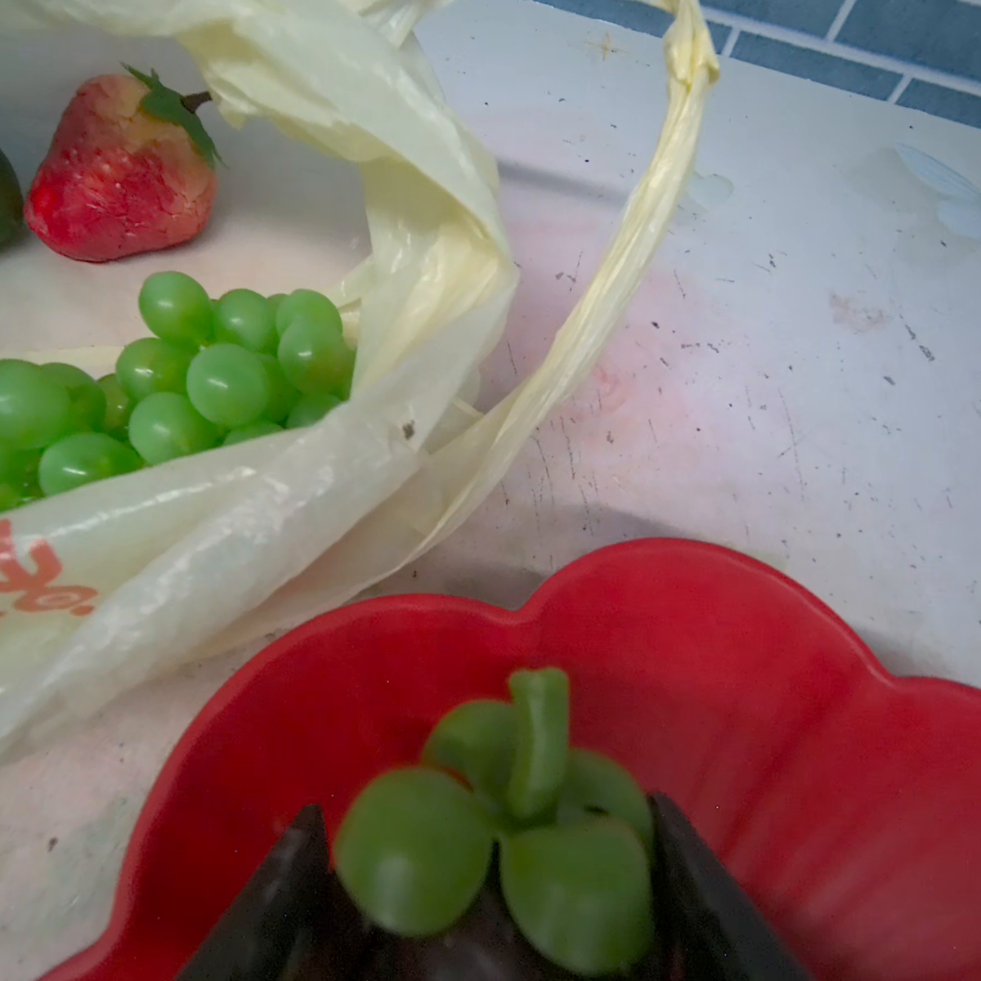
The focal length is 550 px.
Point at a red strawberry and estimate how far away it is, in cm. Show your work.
Position in the image: (123, 189)
Endpoints: (93, 260), (170, 89)
Size in the image = √((170 - 93)² + (260 - 89)²) = 188 px
Physical size ≈ 6.5 cm
Distance from the camera = focal length × physical size / size in the image = 550 × 6.5 / 188 = 19.0 cm
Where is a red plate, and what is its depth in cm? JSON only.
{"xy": [929, 839], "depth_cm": 13.4}
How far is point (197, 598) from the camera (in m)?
0.090
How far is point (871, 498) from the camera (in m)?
0.217
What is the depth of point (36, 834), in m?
0.135
